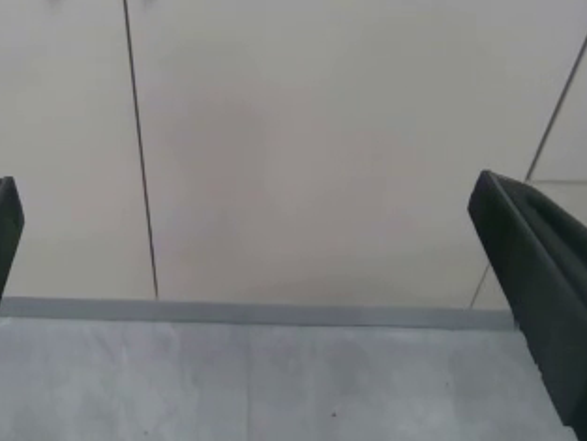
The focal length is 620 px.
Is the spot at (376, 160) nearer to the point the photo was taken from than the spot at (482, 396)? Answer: yep
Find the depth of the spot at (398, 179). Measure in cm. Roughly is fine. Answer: 68 centimeters
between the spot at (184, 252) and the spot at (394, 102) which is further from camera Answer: the spot at (184, 252)
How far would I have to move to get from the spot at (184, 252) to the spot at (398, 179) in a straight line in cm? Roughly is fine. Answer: 27 centimeters
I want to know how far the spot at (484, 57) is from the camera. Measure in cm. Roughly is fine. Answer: 58 centimeters
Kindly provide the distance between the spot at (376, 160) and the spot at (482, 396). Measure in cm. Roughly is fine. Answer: 40 centimeters
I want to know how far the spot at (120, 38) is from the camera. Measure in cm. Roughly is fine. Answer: 53 centimeters
